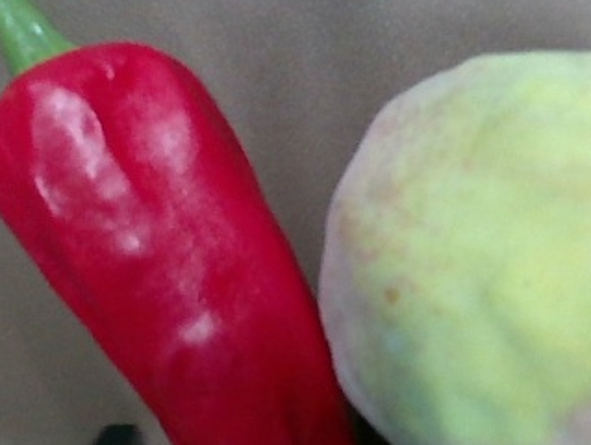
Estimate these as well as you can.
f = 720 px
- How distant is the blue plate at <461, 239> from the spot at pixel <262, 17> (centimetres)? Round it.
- Can't see any blue plate
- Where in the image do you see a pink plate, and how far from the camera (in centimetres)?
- Pink plate not found
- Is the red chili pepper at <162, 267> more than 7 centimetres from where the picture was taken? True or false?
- True
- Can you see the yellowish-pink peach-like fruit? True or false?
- True
